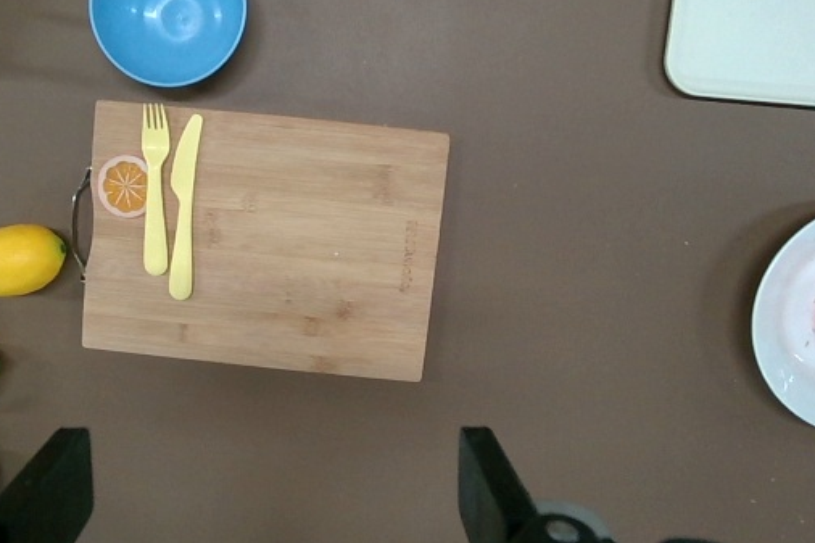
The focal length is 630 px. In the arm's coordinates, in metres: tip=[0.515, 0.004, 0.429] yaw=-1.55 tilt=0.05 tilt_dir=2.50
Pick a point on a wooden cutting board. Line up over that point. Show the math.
Wooden cutting board: at (316, 215)
Spot straight below the gripper: (319, 214)
Gap right in the image ≈ -0.003 m
Gap up in the image ≈ -0.001 m
Image right, in the arm's axes = (cos(yaw), sin(yaw)) = (cos(-1.55), sin(-1.55)) = (0.021, -1.000)
Image up, in the arm's axes = (-sin(yaw), cos(yaw)) = (1.000, 0.021)
Move = gap right × image right + gap up × image up = -0.003 × (0.021, -1.000) + (-0.001) × (1.000, 0.021) = (-0.001, 0.003) m
New position = tip + move = (0.515, 0.004) + (-0.001, 0.003) = (0.514, 0.007) m
Length of the move = √((-0.001)² + 0.003²) = 0.003 m
Lined up before moving (within 0.02 m)? 0.003 < 0.02, so yes
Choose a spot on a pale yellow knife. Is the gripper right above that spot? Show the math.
Pale yellow knife: at (184, 173)
Spot straight below the gripper: (319, 214)
Gap right in the image ≈ -0.124 m
Gap up in the image ≈ 0.041 m
Image right, in the arm's axes = (cos(yaw), sin(yaw)) = (cos(-1.55), sin(-1.55)) = (0.021, -1.000)
Image up, in the arm's axes = (-sin(yaw), cos(yaw)) = (1.000, 0.021)
Move = gap right × image right + gap up × image up = -0.124 × (0.021, -1.000) + 0.041 × (1.000, 0.021) = (0.038, 0.125) m
New position = tip + move = (0.515, 0.004) + (0.038, 0.125) = (0.553, 0.129) m
Length of the move = √(0.038² + 0.125²) = 0.131 m
Lined up (within 0.02 m)? 0.131 ≥ 0.02, so no
